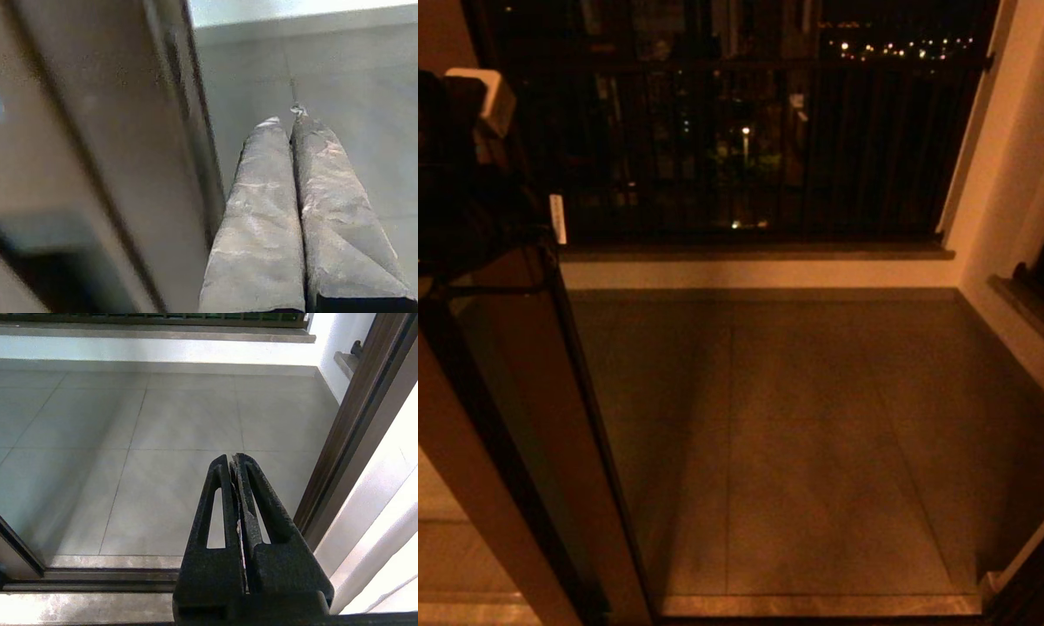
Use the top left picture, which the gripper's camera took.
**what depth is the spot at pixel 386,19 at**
1.86 m

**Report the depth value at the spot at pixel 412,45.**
1.77 m

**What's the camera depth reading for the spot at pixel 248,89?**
1.70 m

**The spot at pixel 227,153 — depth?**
1.49 m

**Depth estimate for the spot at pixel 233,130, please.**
1.58 m

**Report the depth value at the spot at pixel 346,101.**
1.63 m

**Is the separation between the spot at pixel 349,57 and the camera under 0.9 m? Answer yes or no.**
No

